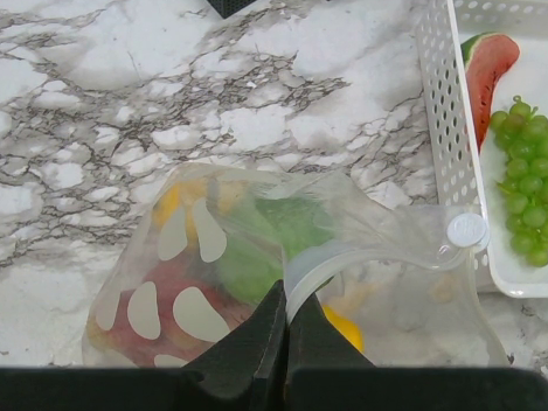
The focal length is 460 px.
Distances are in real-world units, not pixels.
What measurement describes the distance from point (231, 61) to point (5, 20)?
194 mm

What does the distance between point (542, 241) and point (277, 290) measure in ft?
1.103

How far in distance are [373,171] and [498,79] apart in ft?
0.543

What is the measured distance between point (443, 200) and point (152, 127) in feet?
0.845

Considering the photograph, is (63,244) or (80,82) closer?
(63,244)

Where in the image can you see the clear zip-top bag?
[188,286]

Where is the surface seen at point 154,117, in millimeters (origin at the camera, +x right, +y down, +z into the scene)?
(-101, -75, 405)

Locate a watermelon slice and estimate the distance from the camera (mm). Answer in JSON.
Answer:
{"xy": [488, 69], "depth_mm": 425}

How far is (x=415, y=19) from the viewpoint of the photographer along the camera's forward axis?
0.466 metres

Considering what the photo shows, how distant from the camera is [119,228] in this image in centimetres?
37.2

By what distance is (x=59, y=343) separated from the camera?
34.1 cm

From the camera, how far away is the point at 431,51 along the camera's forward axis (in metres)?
0.412

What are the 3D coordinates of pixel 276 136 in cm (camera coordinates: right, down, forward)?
(0.3, -6.1, 41.0)

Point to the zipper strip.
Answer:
(346, 252)

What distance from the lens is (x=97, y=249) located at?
366 mm

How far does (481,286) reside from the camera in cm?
32.5

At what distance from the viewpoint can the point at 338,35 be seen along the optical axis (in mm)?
450

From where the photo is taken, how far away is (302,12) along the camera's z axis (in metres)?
0.454

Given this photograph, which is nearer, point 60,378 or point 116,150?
point 60,378

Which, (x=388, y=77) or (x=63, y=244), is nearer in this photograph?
(x=63, y=244)

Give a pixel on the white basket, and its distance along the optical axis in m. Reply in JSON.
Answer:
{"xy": [439, 100], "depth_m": 0.394}
